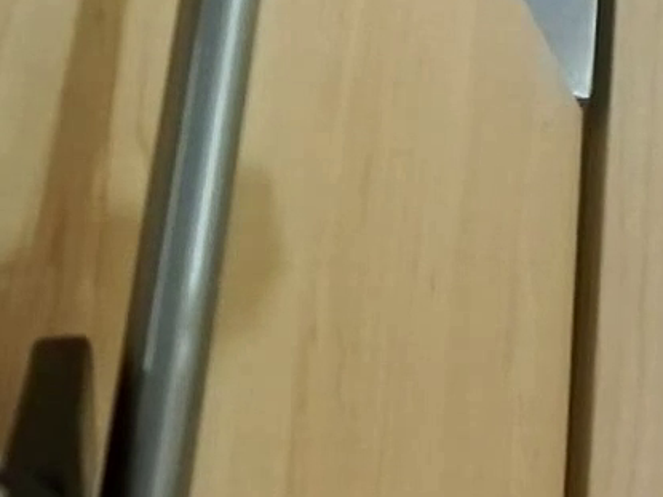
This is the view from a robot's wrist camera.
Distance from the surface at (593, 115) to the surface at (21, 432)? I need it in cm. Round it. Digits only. 40
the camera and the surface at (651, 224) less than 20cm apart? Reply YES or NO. NO
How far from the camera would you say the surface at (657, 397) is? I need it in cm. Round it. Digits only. 46
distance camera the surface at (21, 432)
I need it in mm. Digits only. 128
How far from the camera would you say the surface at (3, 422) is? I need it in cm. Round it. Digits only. 17
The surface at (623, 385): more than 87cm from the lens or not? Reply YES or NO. NO
